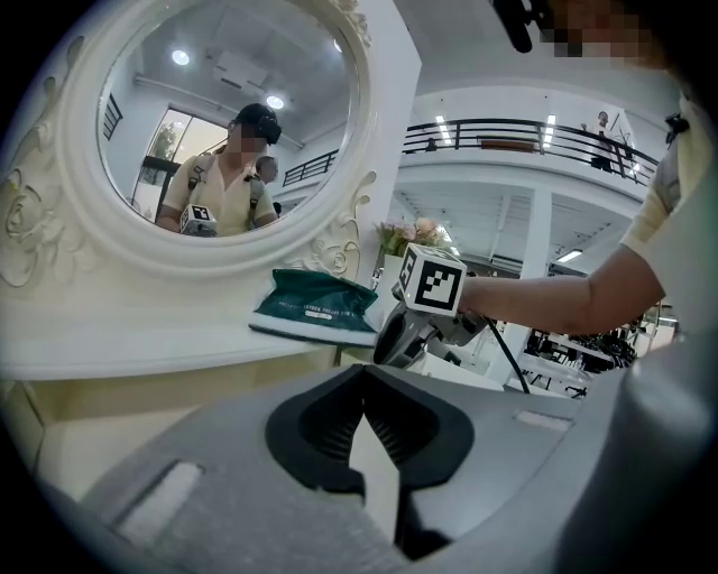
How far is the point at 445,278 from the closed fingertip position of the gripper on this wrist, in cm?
13.1

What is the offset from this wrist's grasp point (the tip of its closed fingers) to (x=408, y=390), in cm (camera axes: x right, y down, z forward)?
(1.5, -0.1, -3.8)

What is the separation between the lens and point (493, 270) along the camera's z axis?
414.9 centimetres

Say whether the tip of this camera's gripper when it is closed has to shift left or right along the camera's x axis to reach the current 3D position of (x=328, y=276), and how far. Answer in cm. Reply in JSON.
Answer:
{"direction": "left", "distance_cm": 5.5}

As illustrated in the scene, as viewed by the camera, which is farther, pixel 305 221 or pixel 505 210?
pixel 505 210

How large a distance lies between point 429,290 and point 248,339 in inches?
8.35

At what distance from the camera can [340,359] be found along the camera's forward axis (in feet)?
0.875

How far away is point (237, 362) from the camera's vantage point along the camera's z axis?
0.137m

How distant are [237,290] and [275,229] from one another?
0.350ft

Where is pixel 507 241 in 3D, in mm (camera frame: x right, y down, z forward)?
(3408, -956, 3163)

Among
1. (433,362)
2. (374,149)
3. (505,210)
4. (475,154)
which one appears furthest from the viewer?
(505,210)

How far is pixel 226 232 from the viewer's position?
0.200 metres

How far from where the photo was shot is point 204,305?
0.177m

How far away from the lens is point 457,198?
2.610 meters

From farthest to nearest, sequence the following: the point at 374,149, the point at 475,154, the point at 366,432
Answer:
the point at 475,154
the point at 374,149
the point at 366,432

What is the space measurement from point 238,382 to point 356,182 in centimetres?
41.2

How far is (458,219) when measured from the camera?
342.3 centimetres

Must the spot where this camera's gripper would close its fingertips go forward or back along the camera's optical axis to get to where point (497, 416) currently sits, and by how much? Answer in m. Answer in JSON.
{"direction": "back", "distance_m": 0.068}

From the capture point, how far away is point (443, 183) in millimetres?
2121

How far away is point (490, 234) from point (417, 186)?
2.308m

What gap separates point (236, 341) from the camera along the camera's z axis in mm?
153

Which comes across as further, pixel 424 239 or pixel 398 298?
pixel 424 239

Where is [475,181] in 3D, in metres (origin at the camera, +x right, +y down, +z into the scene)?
(1.463, -1.306, 1.741)

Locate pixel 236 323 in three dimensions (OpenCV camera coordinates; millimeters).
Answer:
(-155, 51, 180)

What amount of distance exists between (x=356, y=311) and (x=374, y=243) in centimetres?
26.4

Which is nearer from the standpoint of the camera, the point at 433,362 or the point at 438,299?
the point at 438,299

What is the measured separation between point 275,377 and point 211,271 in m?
0.180
